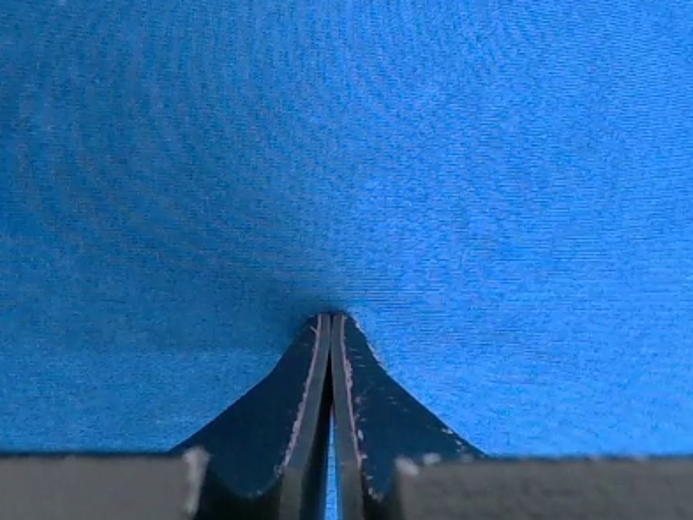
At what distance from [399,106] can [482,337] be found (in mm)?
55

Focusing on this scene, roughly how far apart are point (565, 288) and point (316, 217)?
0.06m

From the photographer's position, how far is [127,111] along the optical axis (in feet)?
0.40

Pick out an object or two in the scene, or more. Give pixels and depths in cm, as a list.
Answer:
- blue cloth (334,30): 12.8 cm

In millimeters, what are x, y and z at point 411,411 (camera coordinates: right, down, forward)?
(9, 20, 93)

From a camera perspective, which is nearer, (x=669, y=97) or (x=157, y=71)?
(x=157, y=71)

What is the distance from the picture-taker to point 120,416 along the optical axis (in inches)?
5.32

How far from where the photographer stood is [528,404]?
0.17 m

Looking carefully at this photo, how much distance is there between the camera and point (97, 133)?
0.398ft

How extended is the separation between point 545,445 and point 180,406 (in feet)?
0.29

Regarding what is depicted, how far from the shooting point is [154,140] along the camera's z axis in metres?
0.12

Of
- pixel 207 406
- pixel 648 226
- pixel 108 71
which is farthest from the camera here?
pixel 648 226

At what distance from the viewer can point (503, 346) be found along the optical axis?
15.8 cm

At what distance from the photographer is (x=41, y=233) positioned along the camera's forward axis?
124 mm

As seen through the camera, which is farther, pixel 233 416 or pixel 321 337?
pixel 321 337

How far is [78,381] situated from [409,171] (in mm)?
76

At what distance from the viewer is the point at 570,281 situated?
6.20 inches

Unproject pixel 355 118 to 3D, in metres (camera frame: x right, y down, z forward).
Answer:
(0.002, -0.027, 0.134)
